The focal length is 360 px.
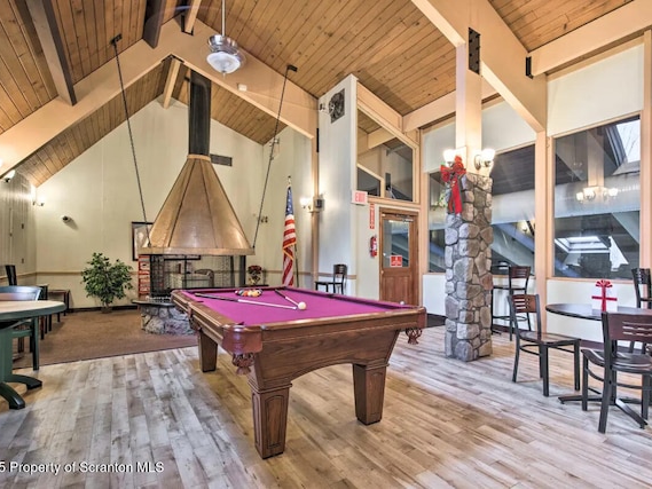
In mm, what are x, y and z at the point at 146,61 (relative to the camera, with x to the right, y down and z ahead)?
(-2670, -2723, 5434)

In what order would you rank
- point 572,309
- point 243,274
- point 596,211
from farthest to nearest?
point 243,274
point 596,211
point 572,309

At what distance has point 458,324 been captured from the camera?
4.17 metres

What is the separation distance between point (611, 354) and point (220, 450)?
8.73 feet

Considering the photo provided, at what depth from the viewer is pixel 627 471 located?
2038 mm

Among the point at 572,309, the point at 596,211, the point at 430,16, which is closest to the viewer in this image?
the point at 572,309

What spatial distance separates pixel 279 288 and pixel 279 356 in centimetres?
226

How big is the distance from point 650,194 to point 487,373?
115 inches

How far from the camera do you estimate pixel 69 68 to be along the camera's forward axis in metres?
4.37

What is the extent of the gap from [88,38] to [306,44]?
3.03 metres

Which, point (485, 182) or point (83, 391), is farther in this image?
point (485, 182)

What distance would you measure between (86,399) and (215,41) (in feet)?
12.5

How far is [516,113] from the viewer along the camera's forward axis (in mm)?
5660

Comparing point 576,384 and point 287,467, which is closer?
point 287,467

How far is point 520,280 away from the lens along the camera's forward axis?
18.2 feet

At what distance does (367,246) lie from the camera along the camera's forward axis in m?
6.37

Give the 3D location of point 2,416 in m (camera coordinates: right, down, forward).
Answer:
(-2.44, 1.30, 2.77)

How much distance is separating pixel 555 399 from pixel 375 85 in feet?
17.5

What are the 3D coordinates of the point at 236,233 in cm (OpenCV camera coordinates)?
(-156, -20, 638)

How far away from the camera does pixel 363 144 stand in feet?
21.8

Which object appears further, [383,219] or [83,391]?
[383,219]

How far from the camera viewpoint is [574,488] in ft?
6.20

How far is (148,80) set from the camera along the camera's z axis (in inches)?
274
